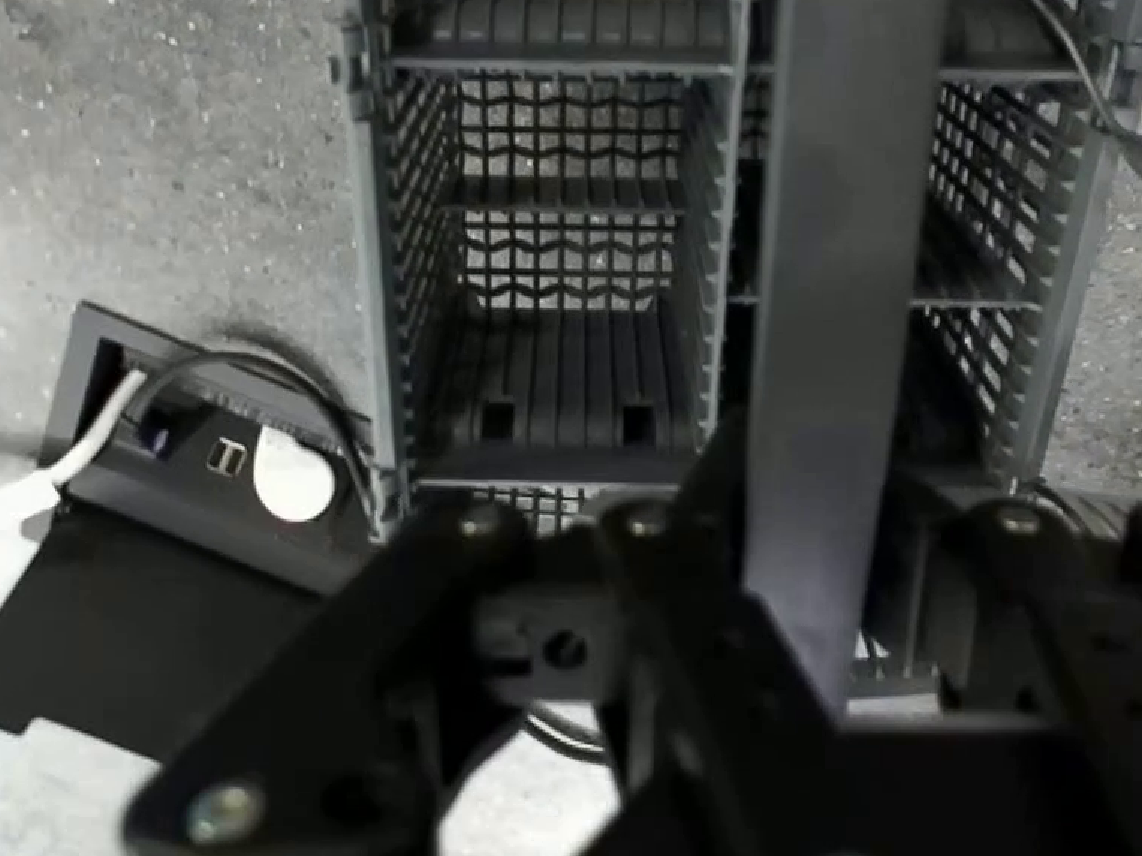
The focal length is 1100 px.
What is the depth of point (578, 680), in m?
0.119
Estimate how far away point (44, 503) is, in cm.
49.3
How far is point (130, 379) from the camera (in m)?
0.480
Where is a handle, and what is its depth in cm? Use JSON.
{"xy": [844, 184], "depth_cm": 12.7}
